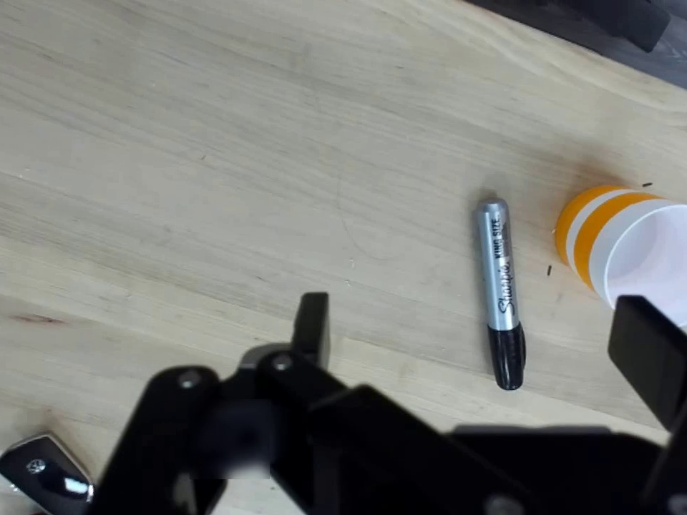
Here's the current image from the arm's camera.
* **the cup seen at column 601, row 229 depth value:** 29.3 centimeters
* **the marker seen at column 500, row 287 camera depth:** 35.0 centimeters
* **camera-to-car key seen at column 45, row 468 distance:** 40.2 centimeters
